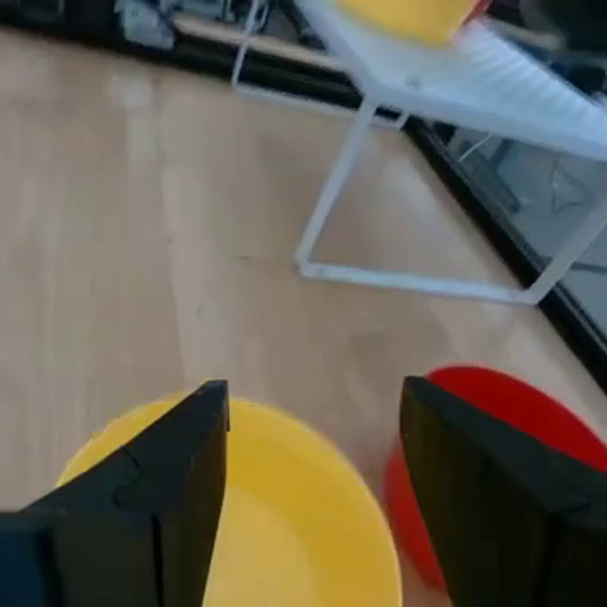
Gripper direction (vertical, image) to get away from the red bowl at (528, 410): up.
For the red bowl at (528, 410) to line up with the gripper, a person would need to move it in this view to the left.
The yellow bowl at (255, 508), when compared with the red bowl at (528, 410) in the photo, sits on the left.
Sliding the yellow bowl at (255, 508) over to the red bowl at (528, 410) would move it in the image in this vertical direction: up.
